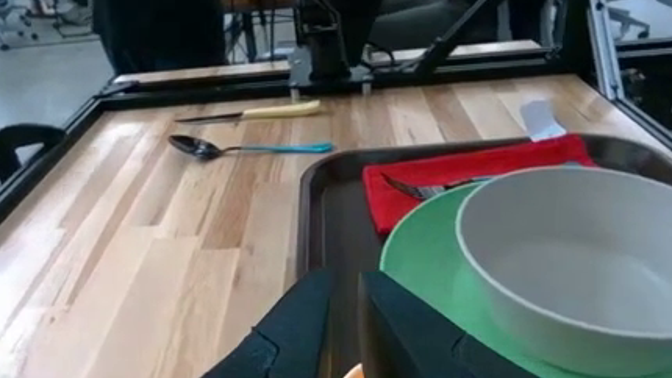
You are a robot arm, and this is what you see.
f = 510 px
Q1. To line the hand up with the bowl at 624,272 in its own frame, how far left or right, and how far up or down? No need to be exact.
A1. Right 22 centimeters, then down 12 centimeters.

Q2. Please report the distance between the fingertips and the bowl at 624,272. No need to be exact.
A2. 34 centimeters.

